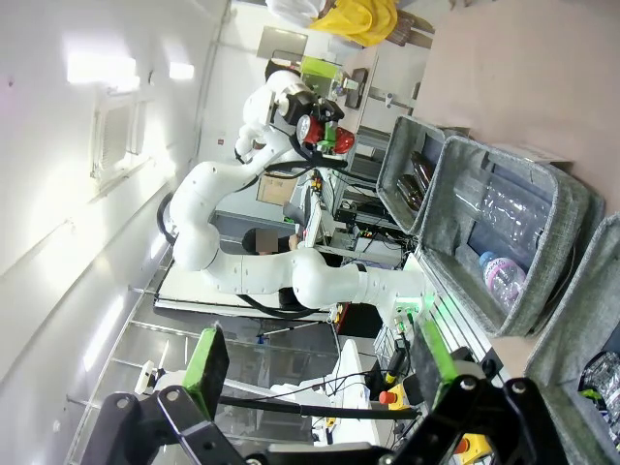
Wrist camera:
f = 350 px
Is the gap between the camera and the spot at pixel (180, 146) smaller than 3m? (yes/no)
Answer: No
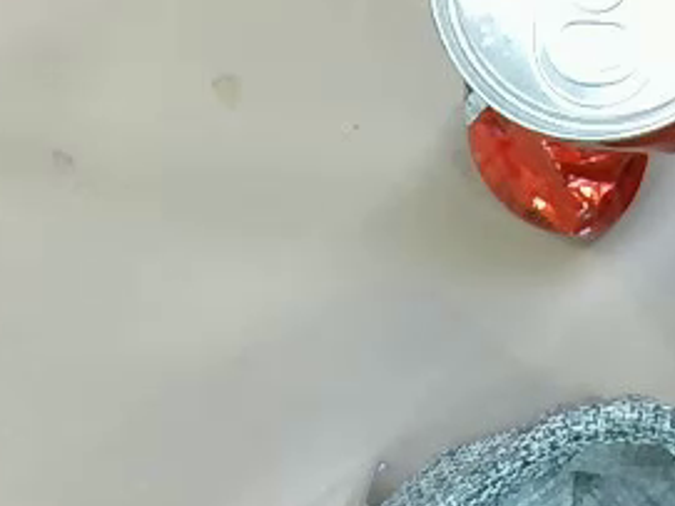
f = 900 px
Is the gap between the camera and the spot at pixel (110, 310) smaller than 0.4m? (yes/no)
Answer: Yes
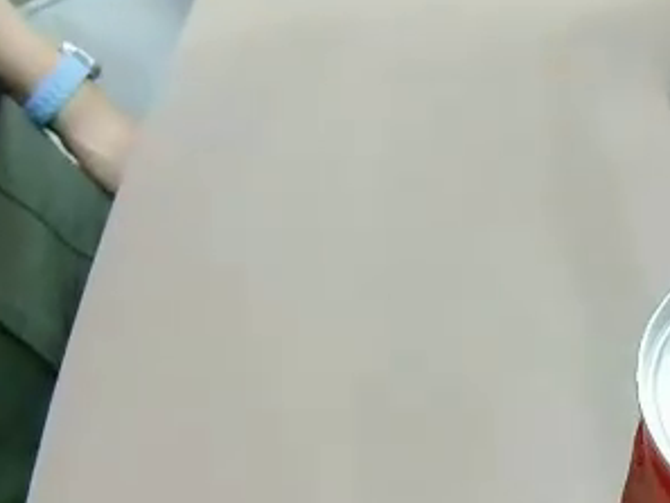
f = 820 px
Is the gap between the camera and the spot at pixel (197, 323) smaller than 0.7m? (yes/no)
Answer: Yes
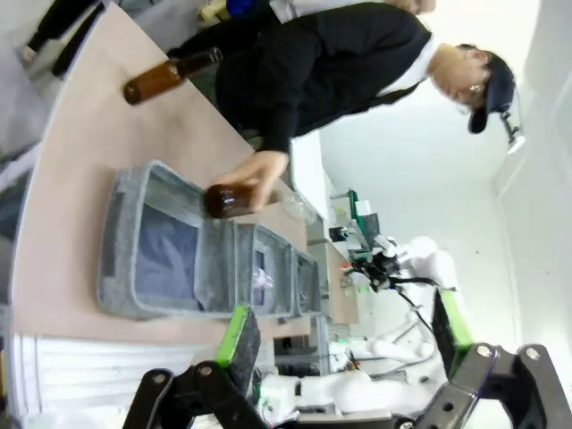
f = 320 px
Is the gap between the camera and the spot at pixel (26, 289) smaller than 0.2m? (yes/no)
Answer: No
